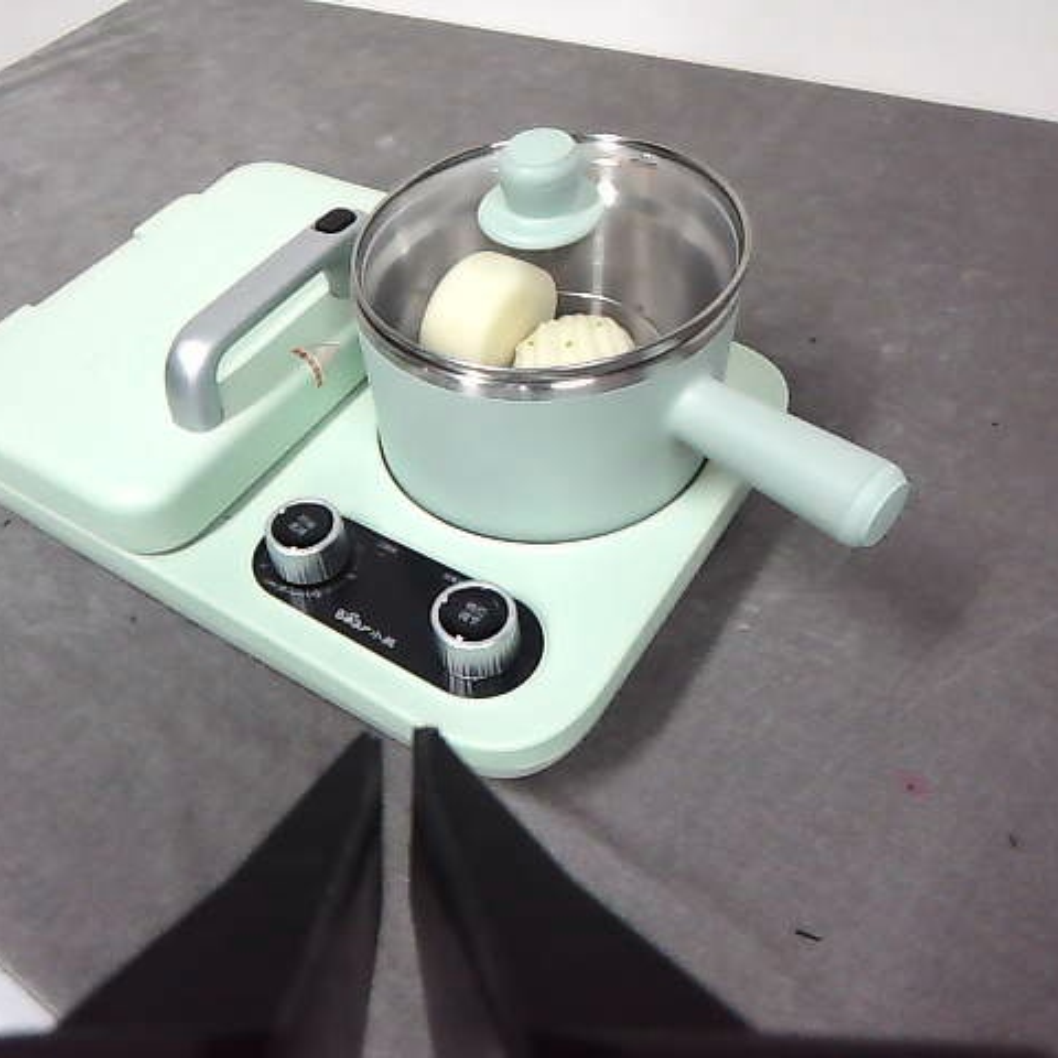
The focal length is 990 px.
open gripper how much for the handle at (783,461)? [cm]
2.8 centimetres
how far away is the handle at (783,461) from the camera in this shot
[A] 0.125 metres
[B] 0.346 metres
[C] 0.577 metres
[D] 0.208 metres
[B] 0.346 metres
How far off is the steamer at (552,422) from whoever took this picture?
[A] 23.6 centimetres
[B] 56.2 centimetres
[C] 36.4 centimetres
[C] 36.4 centimetres
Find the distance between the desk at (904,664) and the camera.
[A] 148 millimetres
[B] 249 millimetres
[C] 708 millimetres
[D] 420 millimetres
[D] 420 millimetres
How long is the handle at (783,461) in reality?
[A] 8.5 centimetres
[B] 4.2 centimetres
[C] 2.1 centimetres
[A] 8.5 centimetres
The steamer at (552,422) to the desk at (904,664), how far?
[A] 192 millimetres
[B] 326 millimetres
[A] 192 millimetres
